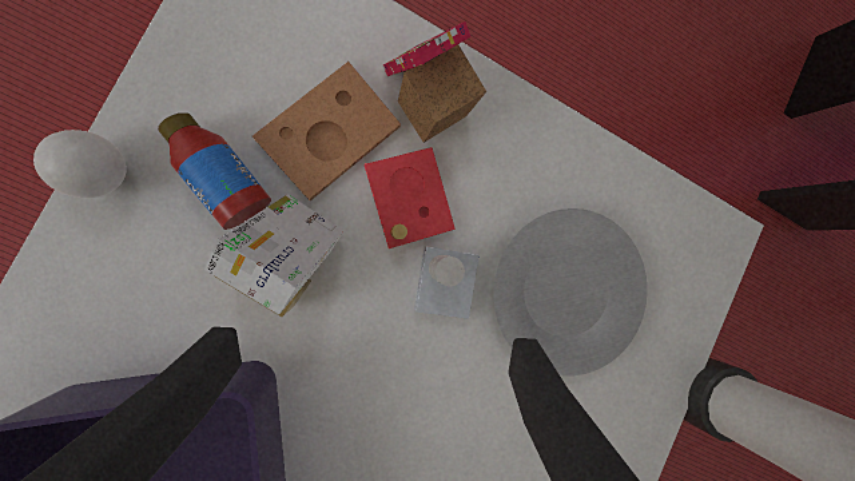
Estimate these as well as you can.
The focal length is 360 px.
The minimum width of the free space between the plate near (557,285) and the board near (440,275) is 2.1 cm.
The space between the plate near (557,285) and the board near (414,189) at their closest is 5.7 cm.
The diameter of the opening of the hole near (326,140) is 4.0 cm.
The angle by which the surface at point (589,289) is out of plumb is 90°.
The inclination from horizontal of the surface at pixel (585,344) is 21°.
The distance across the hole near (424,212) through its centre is 1.2 cm.
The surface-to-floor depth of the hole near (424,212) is 0.7 cm.
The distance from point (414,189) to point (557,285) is 19.5 cm.
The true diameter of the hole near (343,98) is 1.6 cm.
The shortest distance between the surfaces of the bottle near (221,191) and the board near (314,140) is 2.3 cm.
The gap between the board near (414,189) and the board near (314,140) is 0.7 cm.
